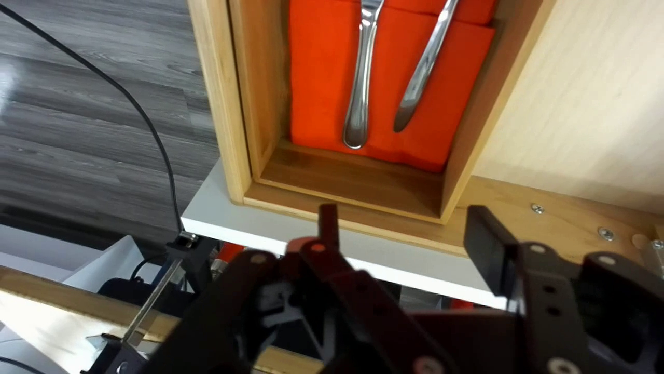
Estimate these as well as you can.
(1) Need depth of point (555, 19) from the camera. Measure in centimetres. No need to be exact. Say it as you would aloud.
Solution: twenty-three centimetres
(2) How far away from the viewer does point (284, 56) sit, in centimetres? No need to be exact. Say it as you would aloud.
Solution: twenty-eight centimetres
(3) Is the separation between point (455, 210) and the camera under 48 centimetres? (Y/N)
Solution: Y
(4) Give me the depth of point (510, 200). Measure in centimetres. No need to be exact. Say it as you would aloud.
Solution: thirty-one centimetres
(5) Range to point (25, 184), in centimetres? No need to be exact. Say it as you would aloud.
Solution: one hundred ninety-nine centimetres
